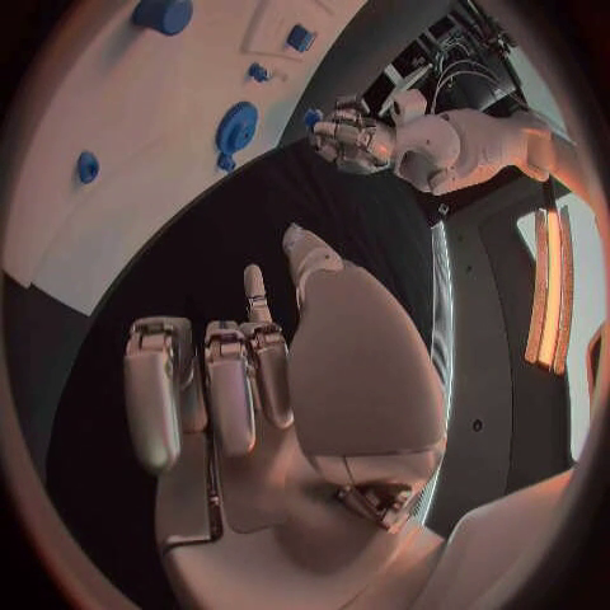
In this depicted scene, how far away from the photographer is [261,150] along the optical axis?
265 millimetres

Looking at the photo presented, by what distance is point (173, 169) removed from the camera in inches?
5.04

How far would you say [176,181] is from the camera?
0.471 feet

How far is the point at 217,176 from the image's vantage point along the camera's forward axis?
21.3cm

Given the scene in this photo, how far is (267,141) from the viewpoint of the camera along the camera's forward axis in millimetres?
258

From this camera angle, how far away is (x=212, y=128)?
13.5cm

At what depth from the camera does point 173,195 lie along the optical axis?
0.509 feet

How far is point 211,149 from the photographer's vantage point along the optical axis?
159mm

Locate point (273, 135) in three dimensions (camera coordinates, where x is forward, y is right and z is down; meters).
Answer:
(0.257, -0.051, -0.253)

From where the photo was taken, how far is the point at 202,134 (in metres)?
0.128
